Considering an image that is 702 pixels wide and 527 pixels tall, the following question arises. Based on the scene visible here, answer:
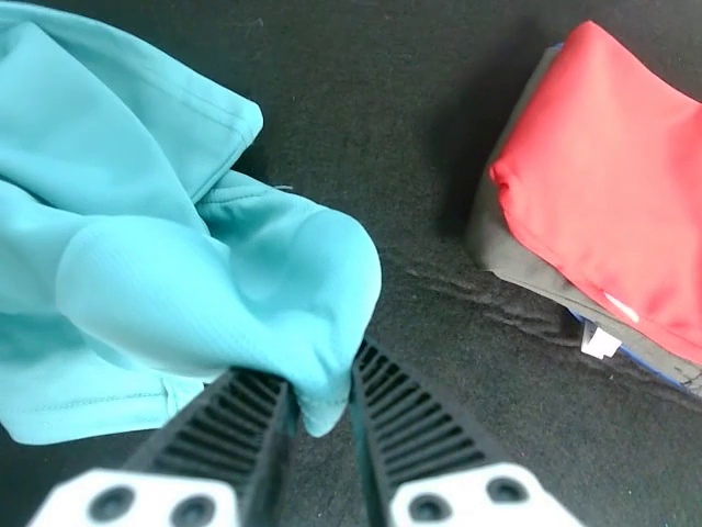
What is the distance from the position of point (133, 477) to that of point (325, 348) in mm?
50

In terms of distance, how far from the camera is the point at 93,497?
74 millimetres

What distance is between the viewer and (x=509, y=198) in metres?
0.228

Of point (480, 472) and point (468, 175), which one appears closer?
point (480, 472)

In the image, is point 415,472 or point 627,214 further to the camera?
point 627,214

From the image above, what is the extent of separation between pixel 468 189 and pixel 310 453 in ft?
0.572

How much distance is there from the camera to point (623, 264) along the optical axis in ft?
0.770

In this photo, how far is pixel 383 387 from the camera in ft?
0.347

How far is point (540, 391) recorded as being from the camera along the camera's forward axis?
0.947 feet

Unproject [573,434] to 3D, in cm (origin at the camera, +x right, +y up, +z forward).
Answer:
(13.1, -10.2, 28.8)

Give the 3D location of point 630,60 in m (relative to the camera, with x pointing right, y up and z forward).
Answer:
(0.148, 0.102, 0.260)

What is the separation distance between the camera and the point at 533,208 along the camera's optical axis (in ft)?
0.750

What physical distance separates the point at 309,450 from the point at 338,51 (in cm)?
22.7

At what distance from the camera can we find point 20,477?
0.777 feet

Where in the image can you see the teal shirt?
(165, 264)

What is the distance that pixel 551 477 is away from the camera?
283mm

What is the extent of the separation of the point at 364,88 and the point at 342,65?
19 mm

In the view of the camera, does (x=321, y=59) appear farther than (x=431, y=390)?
Yes
